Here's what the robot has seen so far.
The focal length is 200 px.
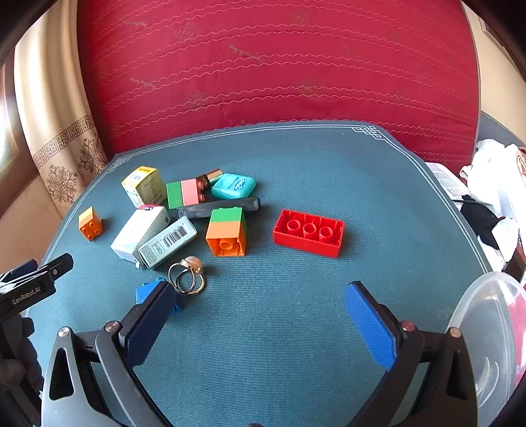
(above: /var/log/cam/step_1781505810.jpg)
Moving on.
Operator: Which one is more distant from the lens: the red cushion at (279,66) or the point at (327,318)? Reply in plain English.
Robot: The red cushion at (279,66), I'd say.
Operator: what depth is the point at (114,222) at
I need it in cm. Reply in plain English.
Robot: 26.8 cm from the camera.
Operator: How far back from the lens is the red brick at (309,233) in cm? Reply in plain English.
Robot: About 18.1 cm from the camera.
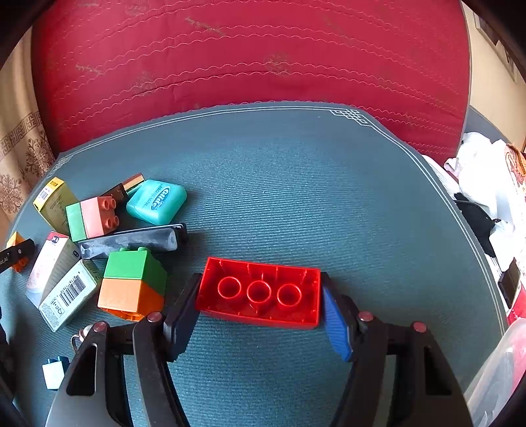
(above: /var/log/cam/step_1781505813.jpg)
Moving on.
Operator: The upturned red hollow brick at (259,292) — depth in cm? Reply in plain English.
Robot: The camera is 10.3 cm from the upturned red hollow brick at (259,292).
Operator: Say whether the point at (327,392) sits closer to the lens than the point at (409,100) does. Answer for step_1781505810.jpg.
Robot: Yes.
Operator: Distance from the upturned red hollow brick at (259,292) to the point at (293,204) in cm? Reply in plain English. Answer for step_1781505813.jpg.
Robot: Approximately 8.9 cm.
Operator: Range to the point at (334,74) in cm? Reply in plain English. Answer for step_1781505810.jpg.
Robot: 42.2 cm, roughly.
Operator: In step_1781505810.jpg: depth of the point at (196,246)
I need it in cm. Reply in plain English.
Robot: Maybe 21.5 cm.
